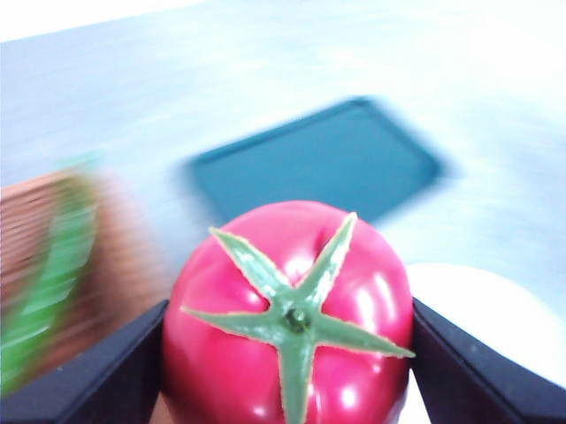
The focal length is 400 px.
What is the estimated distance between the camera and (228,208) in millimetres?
382

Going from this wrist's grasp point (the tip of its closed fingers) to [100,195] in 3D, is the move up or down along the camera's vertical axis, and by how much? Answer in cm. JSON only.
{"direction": "up", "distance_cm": 4.2}

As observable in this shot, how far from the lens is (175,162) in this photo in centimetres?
41.2

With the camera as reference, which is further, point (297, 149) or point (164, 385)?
point (297, 149)

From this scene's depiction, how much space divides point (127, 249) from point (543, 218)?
1.383 ft

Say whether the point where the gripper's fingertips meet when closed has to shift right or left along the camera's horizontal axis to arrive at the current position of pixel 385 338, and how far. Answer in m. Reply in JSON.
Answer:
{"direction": "right", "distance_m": 0.022}

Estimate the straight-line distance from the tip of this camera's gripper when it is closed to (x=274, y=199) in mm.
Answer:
280

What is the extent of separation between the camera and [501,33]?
0.691 meters

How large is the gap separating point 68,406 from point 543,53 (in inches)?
32.07

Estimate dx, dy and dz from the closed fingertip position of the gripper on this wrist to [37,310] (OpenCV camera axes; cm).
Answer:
(-16.5, 3.4, 14.0)

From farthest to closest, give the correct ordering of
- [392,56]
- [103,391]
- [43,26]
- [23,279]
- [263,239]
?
[392,56] → [43,26] → [23,279] → [263,239] → [103,391]

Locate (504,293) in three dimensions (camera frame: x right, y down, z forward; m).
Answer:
(0.189, 0.072, 0.355)

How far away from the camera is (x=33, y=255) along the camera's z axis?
31.5 centimetres

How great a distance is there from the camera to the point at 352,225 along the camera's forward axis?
0.116 meters

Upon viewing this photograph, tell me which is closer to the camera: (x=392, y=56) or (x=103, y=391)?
(x=103, y=391)

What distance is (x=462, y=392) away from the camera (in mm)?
86

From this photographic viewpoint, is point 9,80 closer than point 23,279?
No

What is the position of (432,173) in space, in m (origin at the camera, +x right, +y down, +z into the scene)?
(0.160, -0.044, 0.453)

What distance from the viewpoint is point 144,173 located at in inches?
15.61

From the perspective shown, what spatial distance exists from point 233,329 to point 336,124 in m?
0.416

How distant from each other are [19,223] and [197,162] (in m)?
0.166

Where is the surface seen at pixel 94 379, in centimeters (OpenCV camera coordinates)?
(-3.9, 3.3, 8.1)

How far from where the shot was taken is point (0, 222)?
0.954 ft

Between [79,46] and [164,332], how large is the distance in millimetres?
516

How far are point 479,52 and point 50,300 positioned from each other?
0.668 metres

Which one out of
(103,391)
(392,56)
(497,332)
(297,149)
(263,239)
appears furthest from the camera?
(392,56)

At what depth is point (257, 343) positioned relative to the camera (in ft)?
0.307
